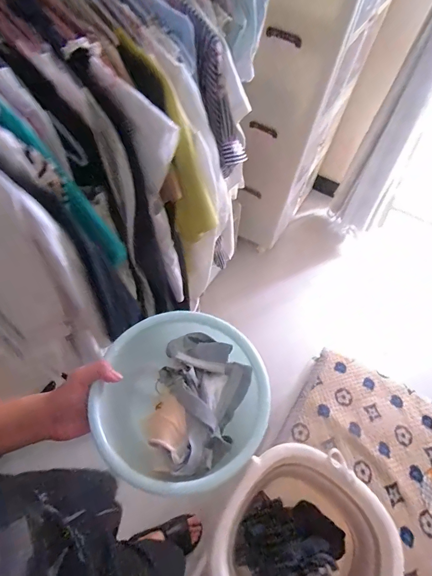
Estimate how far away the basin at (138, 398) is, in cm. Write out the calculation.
Endpoints: (178, 311), (178, 496)
True size ≈ 25.5 cm
Size in the image = 496 - 311 = 185 px
Focal length ≈ 350 px
Depth = focal length · true size / size in the image = 350 · 25.5 / 185 = 48.2 cm
